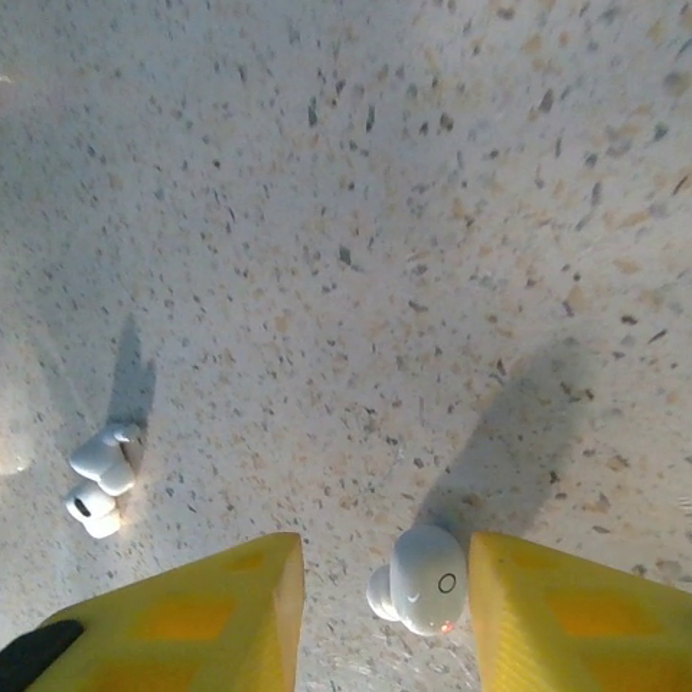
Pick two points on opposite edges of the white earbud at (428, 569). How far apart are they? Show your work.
Real size ≈ 1.9 cm
Opposite edges: (402, 622), (447, 532)
Size in the image = sqrt((447 - 402)^2 + (622 - 532)^2) = 101 px
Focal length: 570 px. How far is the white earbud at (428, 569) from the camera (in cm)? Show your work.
Distance from the camera = focal length * real size / size in the image = 570 * 1.9 / 101 = 10.7 cm
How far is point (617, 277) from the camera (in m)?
0.090
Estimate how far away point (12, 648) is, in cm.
5.9
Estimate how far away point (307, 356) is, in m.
0.136
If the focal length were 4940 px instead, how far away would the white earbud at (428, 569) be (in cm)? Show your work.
Distance from the camera = focal length * real size / size in the image = 4940 * 1.9 / 101 = 92.9 cm
